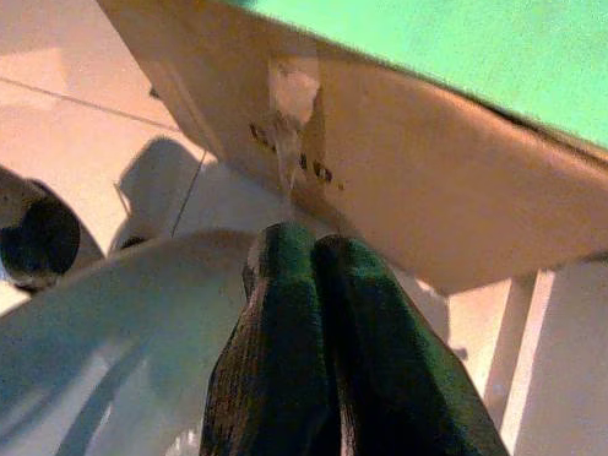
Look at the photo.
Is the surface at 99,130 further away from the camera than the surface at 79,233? Yes
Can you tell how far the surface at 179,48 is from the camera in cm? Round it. 44
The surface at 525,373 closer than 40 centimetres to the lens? No
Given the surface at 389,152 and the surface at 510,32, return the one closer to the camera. surface at 510,32
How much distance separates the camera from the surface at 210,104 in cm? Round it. 55
